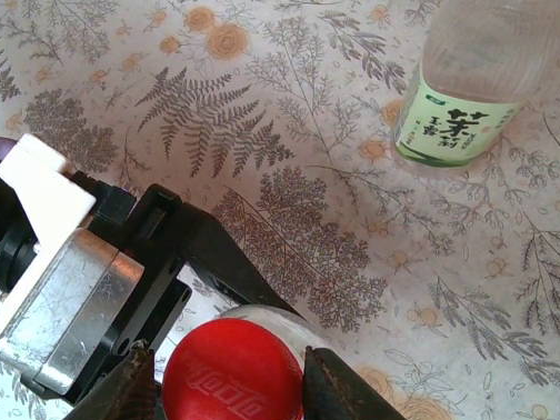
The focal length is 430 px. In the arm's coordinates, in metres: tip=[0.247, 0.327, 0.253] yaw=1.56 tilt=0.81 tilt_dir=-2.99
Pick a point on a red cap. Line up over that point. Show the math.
Red cap: pixel (235, 383)
Where the gripper would land: (228, 371)
Error right in the picture ≈ 0.001 m
Error up in the picture ≈ -0.003 m
Picture right, in the arm's axes = (cos(yaw), sin(yaw)) = (cos(1.56), sin(1.56)) = (0.011, 1.000)
Picture up, in the arm's axes = (-sin(yaw), cos(yaw)) = (-1.000, 0.011)
Move = error right × picture right + error up × picture up = 0.001 × (0.011, 1.000) + (-0.003) × (-1.000, 0.011) = (0.003, 0.001) m
Target = tip + move = (0.247, 0.327) + (0.003, 0.001) = (0.250, 0.328) m
Distance to move = √(0.003² + 0.001²) = 0.003 m
Lined up to begin with (within 0.02 m)? 0.003 < 0.02, so yes
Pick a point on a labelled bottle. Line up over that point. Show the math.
Labelled bottle: pixel (468, 78)
Where the gripper would land: (228, 371)
Error right in the picture ≈ 0.110 m
Error up in the picture ≈ 0.141 m
Picture right, in the arm's axes = (cos(yaw), sin(yaw)) = (cos(1.56), sin(1.56)) = (0.011, 1.000)
Picture up, in the arm's axes = (-sin(yaw), cos(yaw)) = (-1.000, 0.011)
Move = error right × picture right + error up × picture up = 0.110 × (0.011, 1.000) + 0.141 × (-1.000, 0.011) = (-0.140, 0.112) m
Target = tip + move = (0.247, 0.327) + (-0.140, 0.112) = (0.107, 0.439) m
Distance to move = √((-0.140)² + 0.112²) = 0.179 m
Lined up to begin with (within 0.02 m)? 0.179 ≥ 0.02, so no
